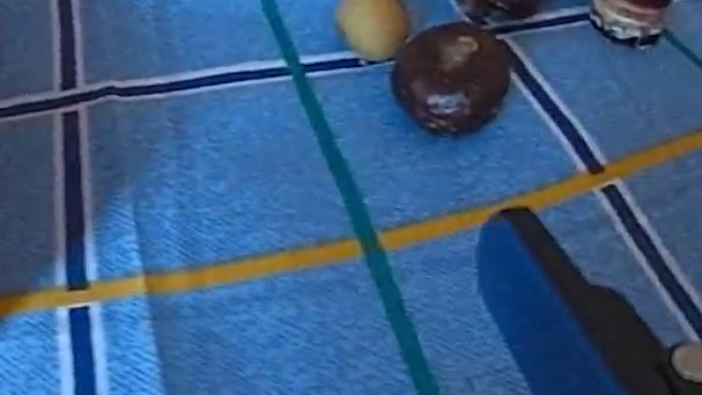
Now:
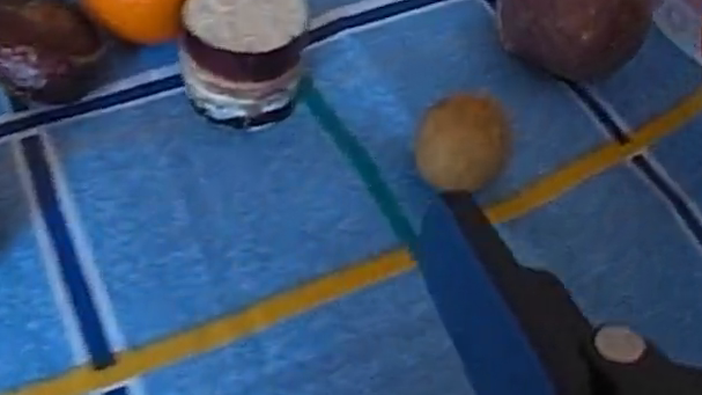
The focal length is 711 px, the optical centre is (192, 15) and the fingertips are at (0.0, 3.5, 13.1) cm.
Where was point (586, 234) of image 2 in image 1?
out of view
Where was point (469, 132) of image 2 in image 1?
out of view
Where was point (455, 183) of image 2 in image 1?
out of view
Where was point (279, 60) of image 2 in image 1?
out of view
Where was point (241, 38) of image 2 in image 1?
out of view
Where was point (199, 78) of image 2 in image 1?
[613, 6]
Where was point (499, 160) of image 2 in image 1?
out of view
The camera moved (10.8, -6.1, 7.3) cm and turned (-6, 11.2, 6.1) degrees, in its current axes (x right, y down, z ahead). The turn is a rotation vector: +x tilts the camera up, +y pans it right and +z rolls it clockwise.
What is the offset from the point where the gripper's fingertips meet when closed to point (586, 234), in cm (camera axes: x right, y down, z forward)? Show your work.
In image 1: out of view, so can't triangulate
Depth ≈ 15.7 cm
Right of the camera ≈ 10.2 cm
Down from the camera ≈ 5.7 cm
From the fingertips = (right, down, depth) − fingertips = (10.2, 5.7, 15.7) − (0.0, 3.5, 13.1) = (10.2, 2.2, 2.6) cm
Would the fingertips close on that exact spot? no
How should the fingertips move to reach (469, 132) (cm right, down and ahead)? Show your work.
In image 1: out of view, so can't triangulate
Depth ≈ 16.6 cm
Right of the camera ≈ 6.9 cm
Down from the camera ≈ 2.9 cm
From the fingertips = (right, down, depth) − fingertips = (6.9, 2.9, 16.6) − (0.0, 3.5, 13.1) = (6.9, -0.6, 3.5) cm
Would the fingertips close on that exact spot? no
